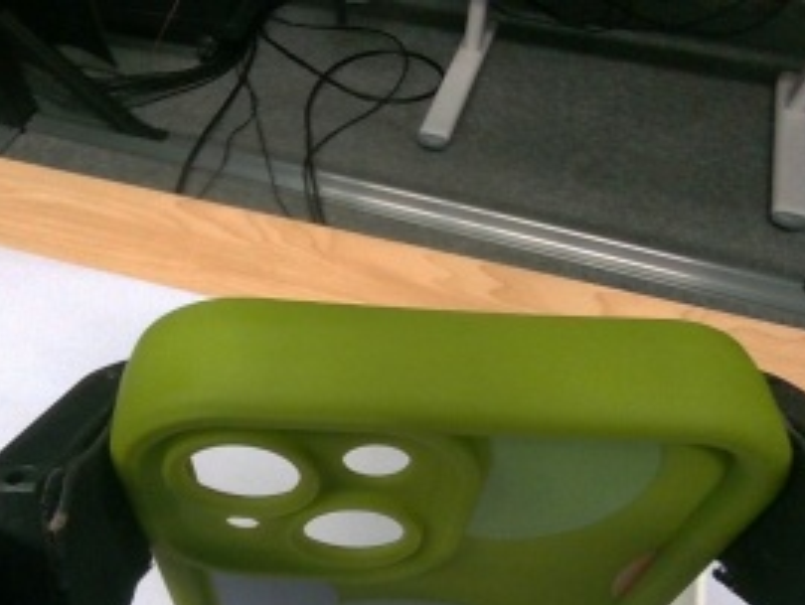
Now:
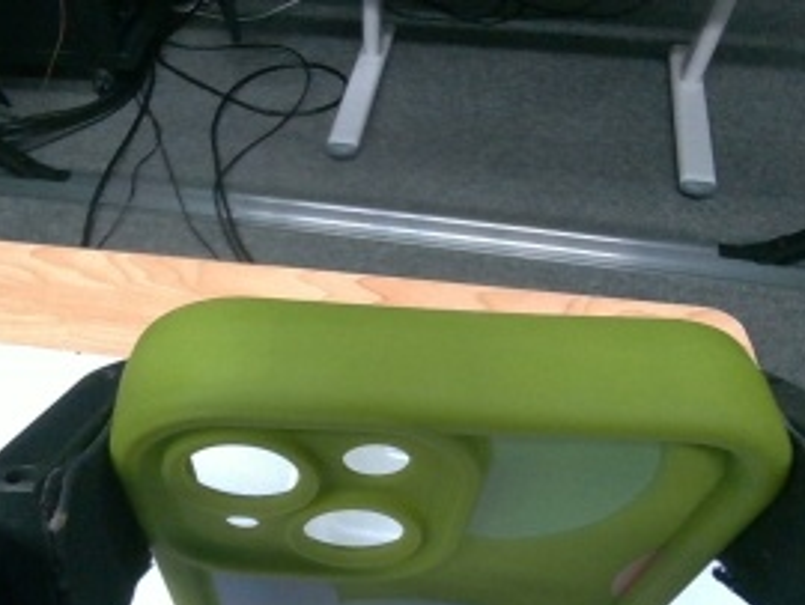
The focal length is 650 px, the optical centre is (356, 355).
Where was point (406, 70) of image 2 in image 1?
[504, 68]
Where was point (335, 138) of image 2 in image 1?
[426, 129]
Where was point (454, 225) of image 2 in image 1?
[536, 228]
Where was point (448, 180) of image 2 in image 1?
[534, 183]
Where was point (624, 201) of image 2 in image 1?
[711, 224]
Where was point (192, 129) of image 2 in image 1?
[287, 104]
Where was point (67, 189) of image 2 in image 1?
[163, 149]
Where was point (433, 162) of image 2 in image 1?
[521, 163]
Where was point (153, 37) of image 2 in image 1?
[260, 10]
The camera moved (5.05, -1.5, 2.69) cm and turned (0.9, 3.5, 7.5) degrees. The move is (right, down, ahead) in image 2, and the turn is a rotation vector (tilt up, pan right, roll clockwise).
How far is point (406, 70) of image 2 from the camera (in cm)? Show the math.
In image 1: (504, 68)
Lens distortion: small
Corrected for the turn = (504, 68) rotated by (-0.9, -3.5, -7.5) degrees = (425, 69)
Disparity in x = 425 - 406 = 19 px
Pixels from centre = 425 - 356 = 69 px
Depth = (focal length · move right - pixels from centre · move ahead) / disparity = (650 · 5.05 - 69 · 2.69) / 19 = (3282.5 - 185.61) / 19 = 3096.89 / 19 = 163.0 cm
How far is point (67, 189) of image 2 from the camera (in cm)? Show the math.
In image 1: (163, 149)
Lens distortion: small
Corrected for the turn = (163, 149) rotated by (-0.9, -3.5, -7.5) degrees = (95, 186)
Disparity in x = 95 - 67 = 28 px
Pixels from centre = 95 - 356 = -261 px
Depth = (focal length · move right - pixels from centre · move ahead) / disparity = (650 · 5.05 - (-261) · 2.69) / 28 = (3282.5 - (-702.09)) / 28 = 3984.59 / 28 = 142.3 cm
